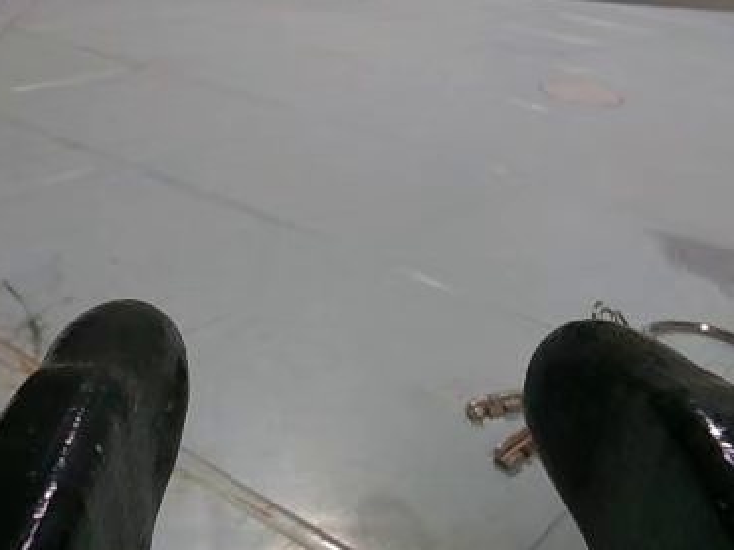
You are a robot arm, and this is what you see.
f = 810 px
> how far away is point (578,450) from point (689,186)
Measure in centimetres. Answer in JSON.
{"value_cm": 31.1}
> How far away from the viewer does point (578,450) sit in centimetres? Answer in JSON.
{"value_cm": 9.5}
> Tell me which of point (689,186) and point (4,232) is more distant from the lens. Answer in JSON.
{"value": "point (689,186)"}
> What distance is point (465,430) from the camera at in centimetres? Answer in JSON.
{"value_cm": 20.6}
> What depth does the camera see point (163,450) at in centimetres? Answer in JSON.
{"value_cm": 9.3}
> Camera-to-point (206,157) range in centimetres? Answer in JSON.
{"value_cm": 34.9}
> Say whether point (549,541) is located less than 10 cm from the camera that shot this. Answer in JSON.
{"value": false}
